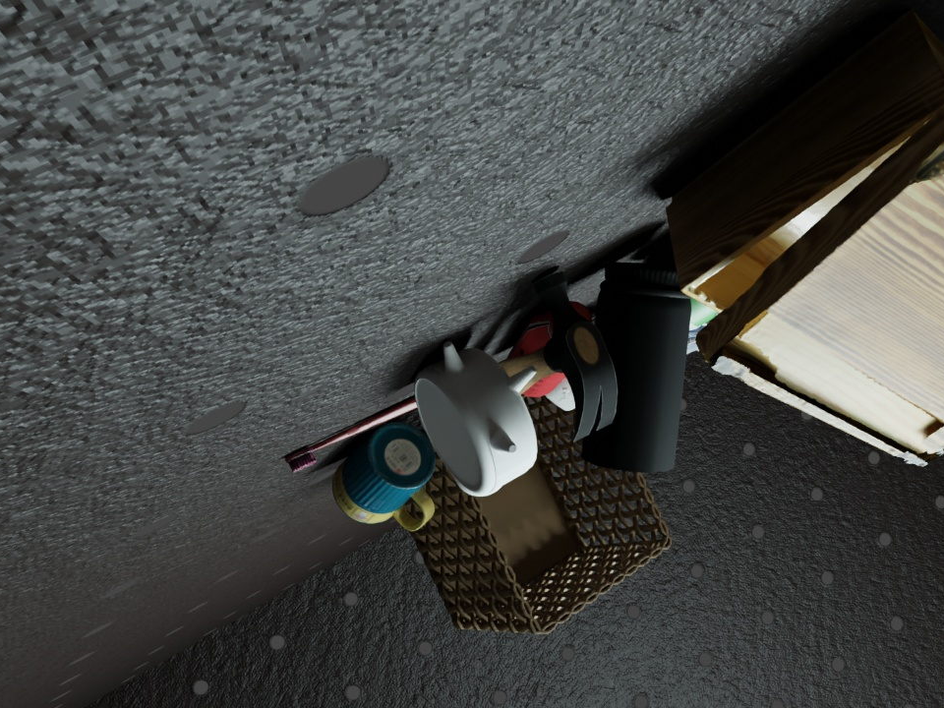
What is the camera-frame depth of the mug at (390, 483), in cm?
99.6
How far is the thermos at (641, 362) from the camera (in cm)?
81.7
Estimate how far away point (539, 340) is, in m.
0.848
